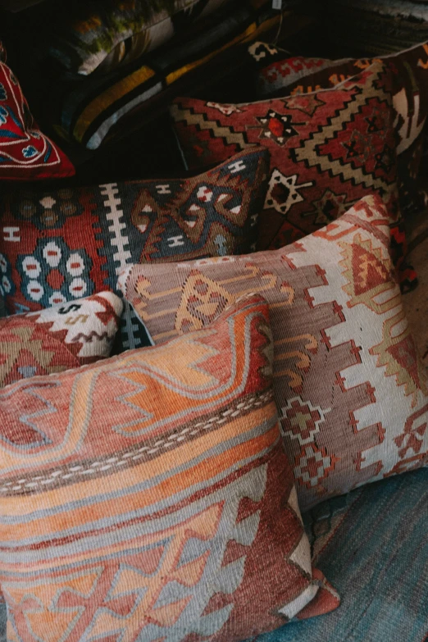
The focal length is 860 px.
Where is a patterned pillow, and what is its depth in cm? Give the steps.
Position in the image: (304, 148)
Opposite edges: (181, 147), (394, 152)
Span in the image = √((394 - 181)² + (152 - 147)²) = 213 px
Physical span ≈ 42.0 cm
Depth = focal length × physical span / span in the image = 860 × 42.0 / 213 = 169.6 cm
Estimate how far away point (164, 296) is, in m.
1.38
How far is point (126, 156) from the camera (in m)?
1.80
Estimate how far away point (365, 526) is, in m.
1.44
